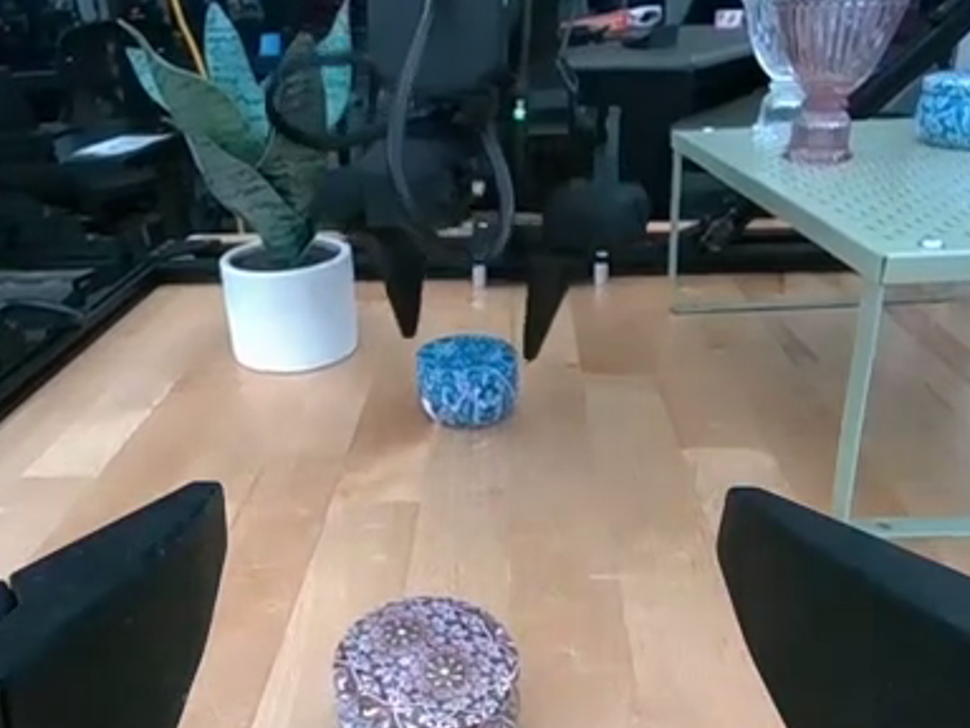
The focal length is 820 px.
| the purple cup @ (428,691) offset above or below gripper aim (wrist camera) | down: 5.1 inches |
